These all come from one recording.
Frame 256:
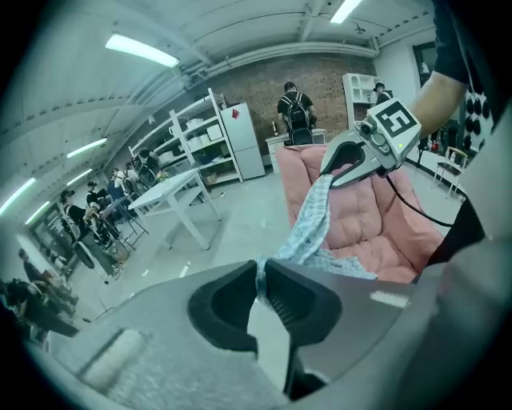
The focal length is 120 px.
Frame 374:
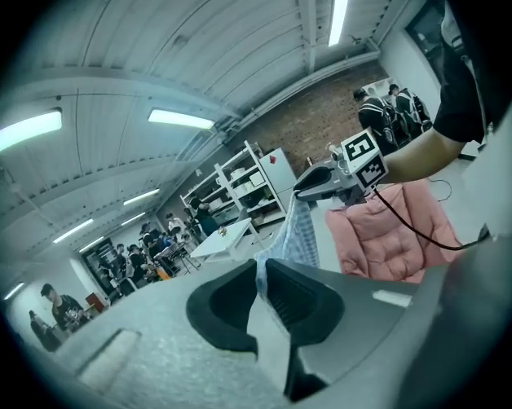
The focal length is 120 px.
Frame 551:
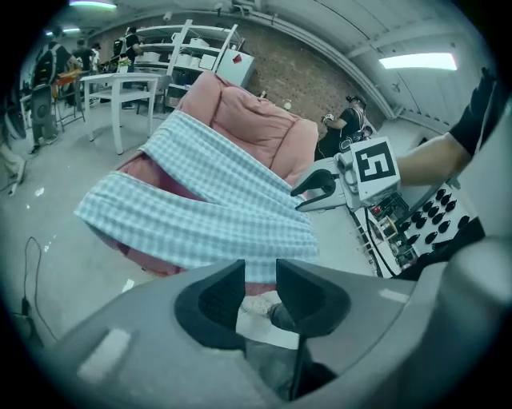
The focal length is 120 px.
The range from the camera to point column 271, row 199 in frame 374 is 9.4 feet.
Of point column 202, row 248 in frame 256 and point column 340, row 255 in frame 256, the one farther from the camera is point column 202, row 248 in frame 256.
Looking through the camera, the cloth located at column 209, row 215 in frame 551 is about 0.9 feet away.
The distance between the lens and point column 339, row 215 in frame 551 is 6.9 feet.
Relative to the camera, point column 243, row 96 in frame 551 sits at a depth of 1.5 feet.
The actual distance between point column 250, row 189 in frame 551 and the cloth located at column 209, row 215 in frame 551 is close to 0.5 feet.
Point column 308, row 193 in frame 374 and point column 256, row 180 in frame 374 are 8.4 feet apart.
